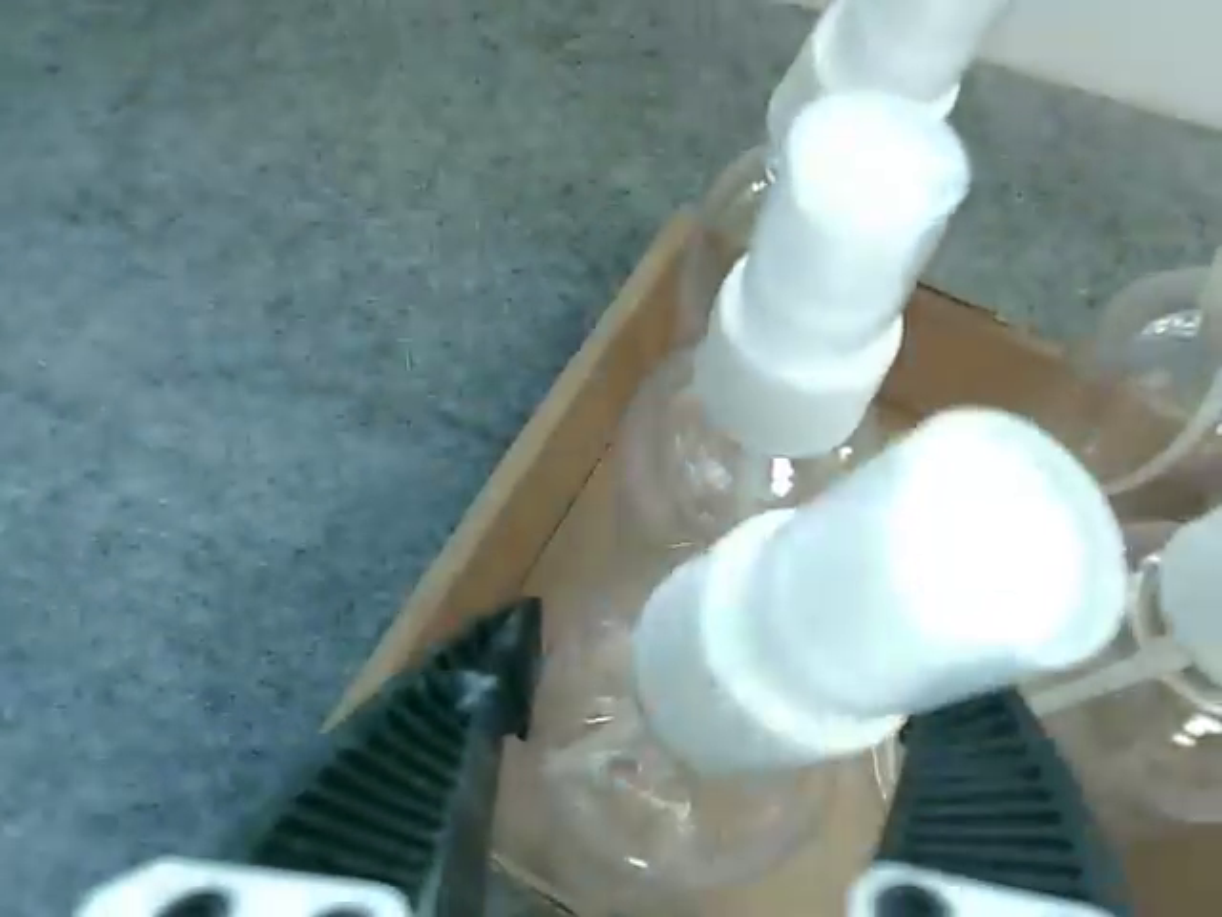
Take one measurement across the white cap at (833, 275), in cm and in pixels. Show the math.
Real size: about 1.8 cm
Edges: (752, 240), (903, 306)
Size in pixels = sqrt((903 - 752)^2 + (306 - 240)^2) = 165 px
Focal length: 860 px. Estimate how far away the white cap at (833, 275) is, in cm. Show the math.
Distance = focal length * real size / size in pixels = 860 * 1.8 / 165 = 9.4 cm
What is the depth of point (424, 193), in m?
0.272
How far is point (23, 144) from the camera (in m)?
0.274
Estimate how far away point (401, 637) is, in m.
0.162
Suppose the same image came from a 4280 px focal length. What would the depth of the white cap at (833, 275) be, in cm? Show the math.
Distance = focal length * real size / size in pixels = 4280 * 1.8 / 165 = 46.7 cm
